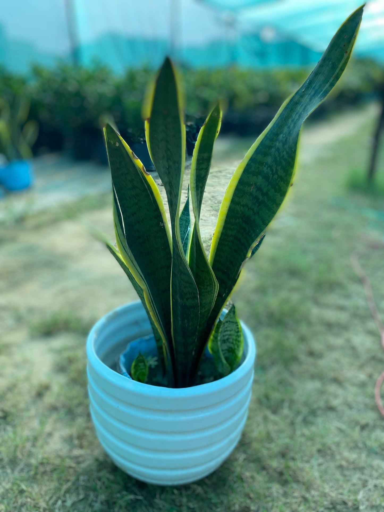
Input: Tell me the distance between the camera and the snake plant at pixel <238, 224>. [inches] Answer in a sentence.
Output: The depth of the snake plant at pixel <238, 224> is 27.1 inches.
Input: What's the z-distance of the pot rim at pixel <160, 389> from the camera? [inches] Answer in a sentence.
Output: The camera sees the pot rim at pixel <160, 389> at a depth of 26.3 inches.
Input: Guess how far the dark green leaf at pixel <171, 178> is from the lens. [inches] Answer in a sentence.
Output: From the lens, the dark green leaf at pixel <171, 178> is about 23.5 inches away.
